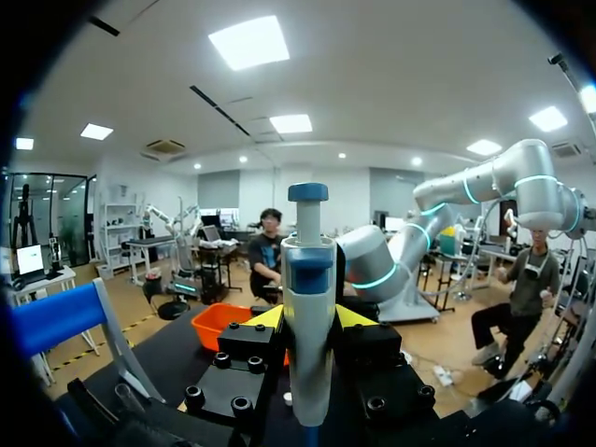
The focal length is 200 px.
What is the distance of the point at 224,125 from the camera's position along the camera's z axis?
9.319ft

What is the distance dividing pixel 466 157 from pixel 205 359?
5.206 metres

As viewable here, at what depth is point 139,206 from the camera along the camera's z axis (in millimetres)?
3699

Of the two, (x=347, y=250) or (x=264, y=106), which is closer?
(x=347, y=250)

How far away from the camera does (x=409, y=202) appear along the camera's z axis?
16.221 feet

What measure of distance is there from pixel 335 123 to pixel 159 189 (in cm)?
464.3

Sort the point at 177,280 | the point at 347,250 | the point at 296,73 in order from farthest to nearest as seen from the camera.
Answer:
the point at 177,280
the point at 296,73
the point at 347,250

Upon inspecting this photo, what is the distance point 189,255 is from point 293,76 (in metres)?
2.718

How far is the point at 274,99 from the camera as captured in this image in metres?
2.189

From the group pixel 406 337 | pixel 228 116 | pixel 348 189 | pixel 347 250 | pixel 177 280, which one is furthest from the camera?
pixel 348 189

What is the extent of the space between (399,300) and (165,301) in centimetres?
309.7

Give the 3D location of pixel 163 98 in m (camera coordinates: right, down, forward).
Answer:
(-1.692, -1.582, 1.680)

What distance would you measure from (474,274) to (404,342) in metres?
2.197

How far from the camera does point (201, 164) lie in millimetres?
4619

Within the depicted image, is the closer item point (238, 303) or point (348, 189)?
point (238, 303)

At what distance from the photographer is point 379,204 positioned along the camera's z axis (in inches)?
199.44

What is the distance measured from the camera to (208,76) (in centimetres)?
153.4

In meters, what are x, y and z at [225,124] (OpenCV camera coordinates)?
(-1.190, -1.619, 2.799)

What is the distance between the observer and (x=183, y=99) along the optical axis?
1.841m

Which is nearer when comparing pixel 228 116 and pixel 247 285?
pixel 228 116

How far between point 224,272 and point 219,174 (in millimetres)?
3411

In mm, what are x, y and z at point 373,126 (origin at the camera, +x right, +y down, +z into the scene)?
(1222, -1630, 2846)

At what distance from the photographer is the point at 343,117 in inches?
104.57
